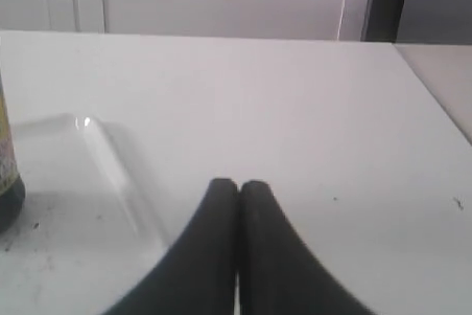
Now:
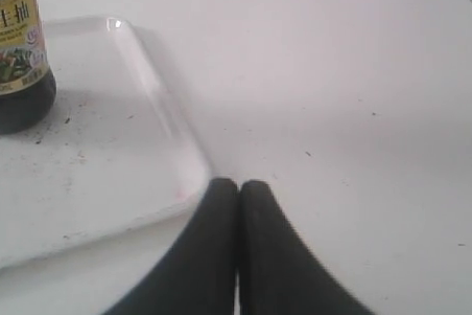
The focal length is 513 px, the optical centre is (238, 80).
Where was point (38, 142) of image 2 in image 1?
[6, 250]
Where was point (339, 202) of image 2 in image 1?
hidden
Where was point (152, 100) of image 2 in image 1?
[120, 198]
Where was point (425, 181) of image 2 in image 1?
[382, 267]
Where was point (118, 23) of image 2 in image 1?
[87, 121]
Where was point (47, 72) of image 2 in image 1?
[16, 179]
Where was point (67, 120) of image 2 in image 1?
[35, 225]
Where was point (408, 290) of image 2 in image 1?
out of view
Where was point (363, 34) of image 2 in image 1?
[322, 118]
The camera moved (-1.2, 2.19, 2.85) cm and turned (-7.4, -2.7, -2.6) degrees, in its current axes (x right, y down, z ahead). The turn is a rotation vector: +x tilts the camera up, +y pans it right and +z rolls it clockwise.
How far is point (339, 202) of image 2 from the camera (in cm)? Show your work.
Same point in image 1: hidden, so can't triangulate
Estimated depth ≈ 34.1 cm
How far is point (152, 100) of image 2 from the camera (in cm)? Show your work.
Same point in image 1: (120, 198)
Lens distortion: small
Corrected for the turn = (120, 198) rotated by (7.4, 2.7, 2.6) degrees = (144, 124)
Shift in y = 124 - 100 = 24 px
Pixels from centre = 124 - 80 = 44 px
Depth = (focal length × move down - pixels from centre × move ahead) / shift = (513 × 2.19 - 44 × 2.85) / 24 = (1123.47 - 125.4) / 24 = 998.07 / 24 = 41.6 cm
